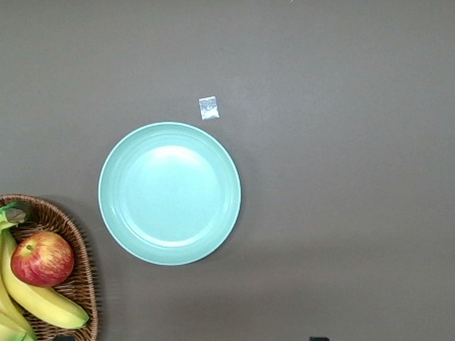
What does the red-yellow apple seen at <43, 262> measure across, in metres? 0.079 m
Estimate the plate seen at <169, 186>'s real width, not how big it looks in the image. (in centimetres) 19.7 cm
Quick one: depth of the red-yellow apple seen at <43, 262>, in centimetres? 51.3 cm
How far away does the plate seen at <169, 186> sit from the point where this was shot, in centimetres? 55.9 cm
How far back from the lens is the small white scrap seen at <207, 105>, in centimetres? 55.5 cm
